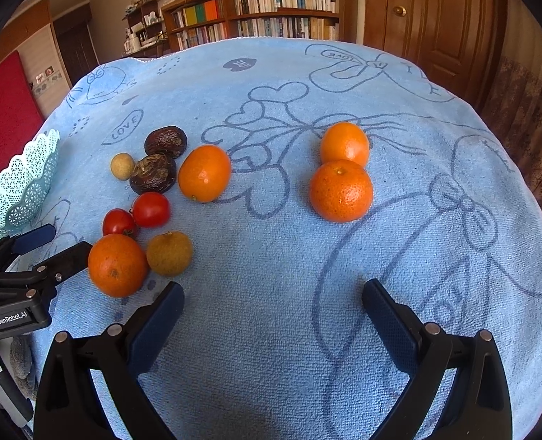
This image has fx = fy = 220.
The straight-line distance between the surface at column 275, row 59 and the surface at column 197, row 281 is 39.9 centimeters.
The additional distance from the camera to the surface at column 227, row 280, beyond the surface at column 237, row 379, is 3.3 centimeters.
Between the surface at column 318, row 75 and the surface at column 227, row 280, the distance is 30.4 centimeters.
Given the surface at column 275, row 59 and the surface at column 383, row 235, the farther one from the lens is the surface at column 275, row 59.
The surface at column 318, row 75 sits 27.0 centimeters from the camera.
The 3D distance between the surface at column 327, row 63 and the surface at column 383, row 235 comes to 33.5 centimeters.
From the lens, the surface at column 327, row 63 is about 30.5 centimeters away.
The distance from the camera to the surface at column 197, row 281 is 11.9 centimeters.
